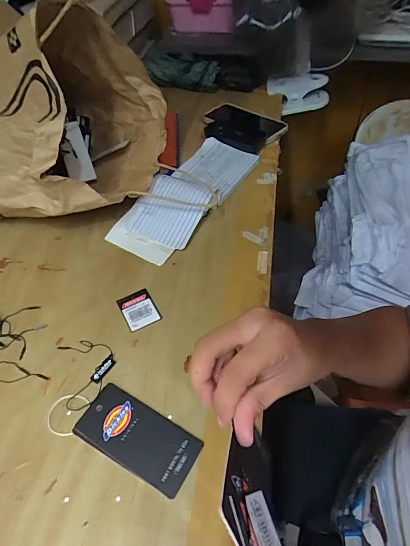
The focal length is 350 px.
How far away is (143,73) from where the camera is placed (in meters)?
0.493

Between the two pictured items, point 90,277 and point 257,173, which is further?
point 257,173

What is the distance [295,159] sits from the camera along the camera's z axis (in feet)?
3.602

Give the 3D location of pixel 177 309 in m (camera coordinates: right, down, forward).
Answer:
(-0.032, 0.042, 0.396)

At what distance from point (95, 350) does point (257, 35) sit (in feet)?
2.092

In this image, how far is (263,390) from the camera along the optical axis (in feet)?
0.716

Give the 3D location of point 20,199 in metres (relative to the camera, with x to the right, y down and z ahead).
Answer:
(-0.222, -0.089, 0.417)

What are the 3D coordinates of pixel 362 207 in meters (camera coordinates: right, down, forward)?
(0.332, -0.139, 0.730)

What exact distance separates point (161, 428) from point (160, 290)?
15.6cm

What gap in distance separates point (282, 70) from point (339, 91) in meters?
0.166

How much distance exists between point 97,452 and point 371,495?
0.751ft

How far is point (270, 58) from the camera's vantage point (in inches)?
27.98

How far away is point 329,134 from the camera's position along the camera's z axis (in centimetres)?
103.8

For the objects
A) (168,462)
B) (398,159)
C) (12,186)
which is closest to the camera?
(168,462)

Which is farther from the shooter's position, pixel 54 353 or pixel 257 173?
pixel 257 173

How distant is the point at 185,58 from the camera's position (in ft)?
2.454

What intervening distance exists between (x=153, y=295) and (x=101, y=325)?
6.7 cm

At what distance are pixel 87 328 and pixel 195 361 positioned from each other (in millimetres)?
209

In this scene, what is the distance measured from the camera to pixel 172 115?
681 millimetres

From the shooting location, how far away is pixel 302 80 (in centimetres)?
75.6

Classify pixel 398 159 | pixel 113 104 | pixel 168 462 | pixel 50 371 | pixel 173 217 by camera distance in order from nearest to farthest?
pixel 168 462 < pixel 50 371 < pixel 173 217 < pixel 113 104 < pixel 398 159

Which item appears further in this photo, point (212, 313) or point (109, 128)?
point (109, 128)

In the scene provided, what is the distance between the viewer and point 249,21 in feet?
2.033
